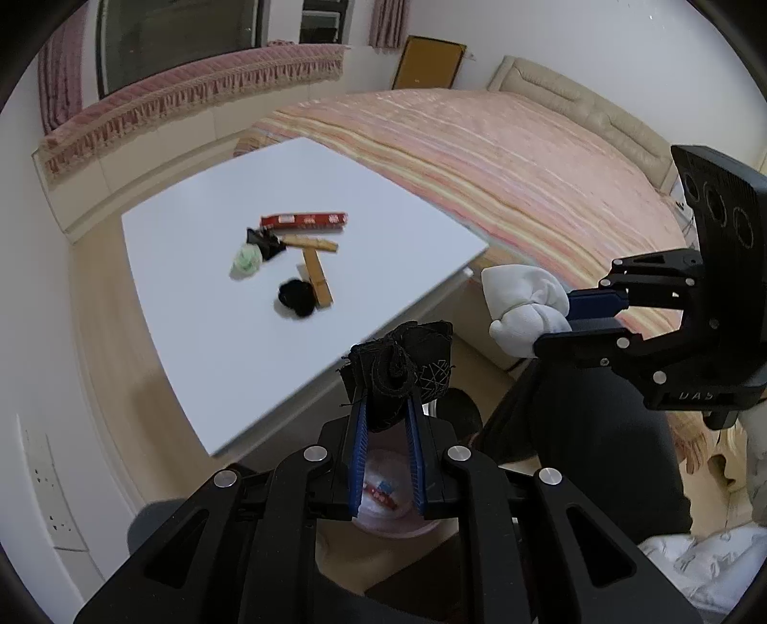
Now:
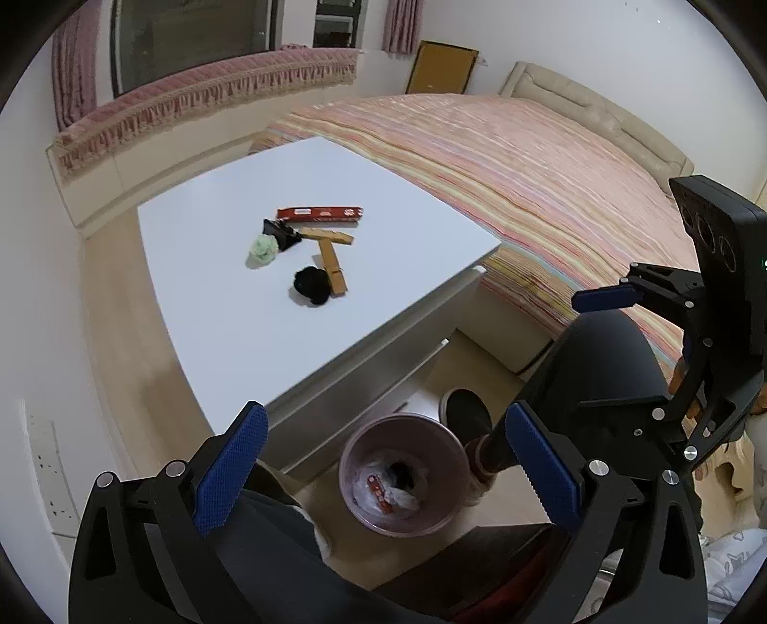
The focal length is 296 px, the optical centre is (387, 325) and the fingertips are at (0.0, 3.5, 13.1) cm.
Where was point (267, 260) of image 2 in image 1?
[251, 271]
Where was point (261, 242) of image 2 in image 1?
[245, 253]
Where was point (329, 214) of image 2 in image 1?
[313, 221]
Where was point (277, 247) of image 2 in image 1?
[261, 257]
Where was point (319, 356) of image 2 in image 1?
[305, 372]
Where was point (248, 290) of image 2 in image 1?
[232, 303]
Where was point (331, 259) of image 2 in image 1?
[316, 269]
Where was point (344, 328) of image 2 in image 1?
[330, 340]
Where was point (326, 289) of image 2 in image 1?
[311, 301]
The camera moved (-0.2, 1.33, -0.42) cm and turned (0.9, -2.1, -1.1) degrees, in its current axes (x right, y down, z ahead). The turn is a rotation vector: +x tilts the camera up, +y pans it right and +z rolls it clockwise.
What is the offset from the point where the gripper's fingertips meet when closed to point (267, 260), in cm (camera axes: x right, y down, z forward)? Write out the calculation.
In image 1: (251, 271)
Lens distortion: too large to triangulate
Depth ≈ 25.7 cm
Right of the camera ≈ -11.3 cm
Down from the camera ≈ -6.2 cm
Offset = (right, down, depth) - fingertips = (-11.3, -6.2, 25.7) - (0.0, 3.5, 13.1) = (-11.3, -9.7, 12.6) cm
Between the fingers? no
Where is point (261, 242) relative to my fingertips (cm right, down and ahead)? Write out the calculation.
In image 1: (245, 253)
Lens distortion: significant, but it mostly cancels in the depth
Corrected for the turn = (245, 253) rotated by (-0.9, 2.1, 1.1) degrees = (260, 257)
Disparity in y = 257 - 242 = 15 px
Pixels from centre = 257 - 325 = -68 px
Depth = (focal length * move down - pixels from centre * move ahead) / disparity = (296 * 1.33 - (-68) * (-0.42)) / 15 = (393.68 - 28.56) / 15 = 365.12 / 15 = 24.3 cm
Right of the camera ≈ -11.4 cm
Down from the camera ≈ -7.5 cm
Offset = (right, down, depth) - fingertips = (-11.4, -7.5, 24.3) - (0.0, 3.5, 13.1) = (-11.4, -11.0, 11.2) cm
Between the fingers? no
